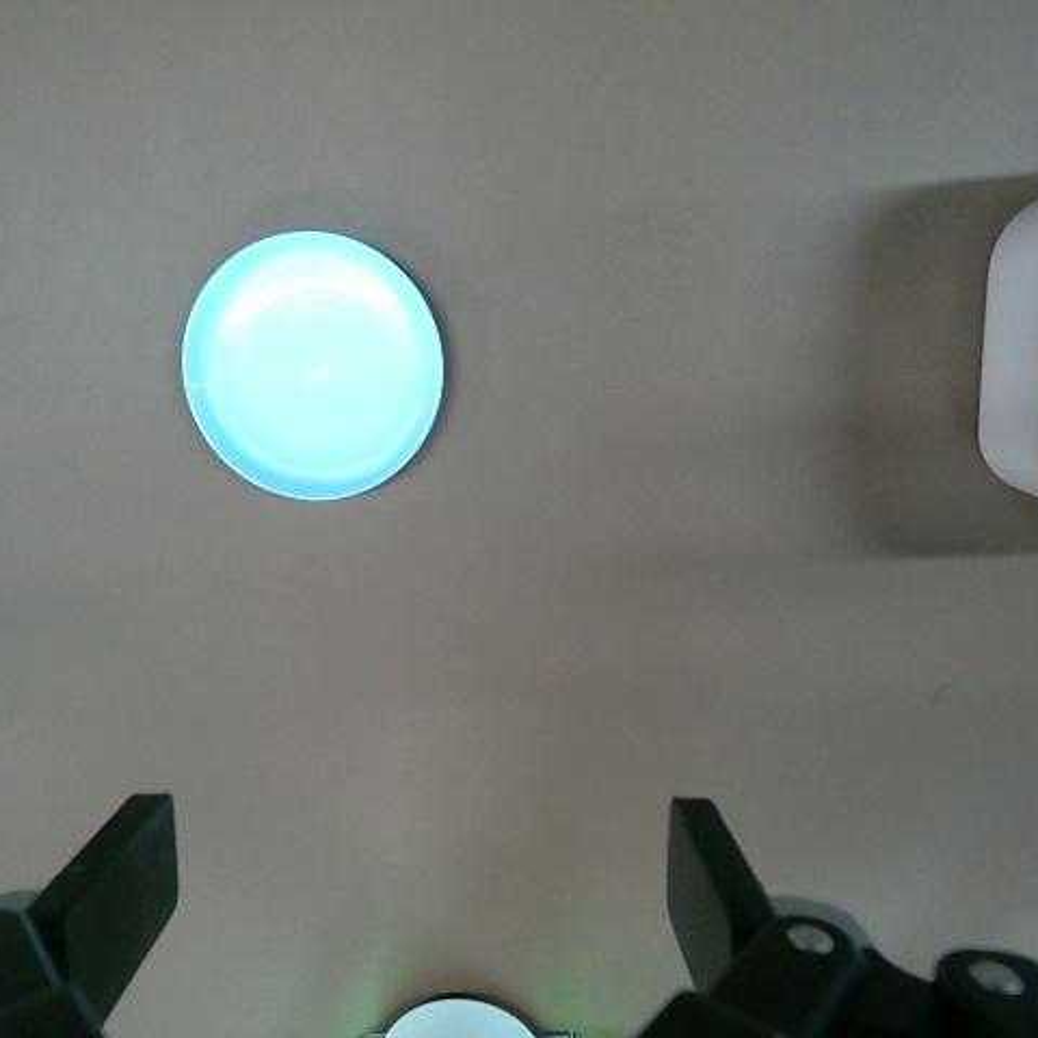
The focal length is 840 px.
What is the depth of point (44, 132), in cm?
57.6
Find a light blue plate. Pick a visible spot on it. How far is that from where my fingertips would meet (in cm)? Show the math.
Where the fingertips would meet: pixel (421, 845), depth ≈ 16.4 cm
Light blue plate: pixel (310, 336), depth ≈ 58.9 cm
Ahead = object depth - fingertip depth = 58.9 - 16.4 = 42.5 cm
Right of the fingertips ≈ -10.5 cm
Down from the fingertips ≈ -19.7 cm
Total distance = √(ahead² + right² + down²) = √(42.5² + (-10.5)² + (-19.7)²) = 48.0 cm
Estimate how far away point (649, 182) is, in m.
0.561
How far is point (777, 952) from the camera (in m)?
0.103
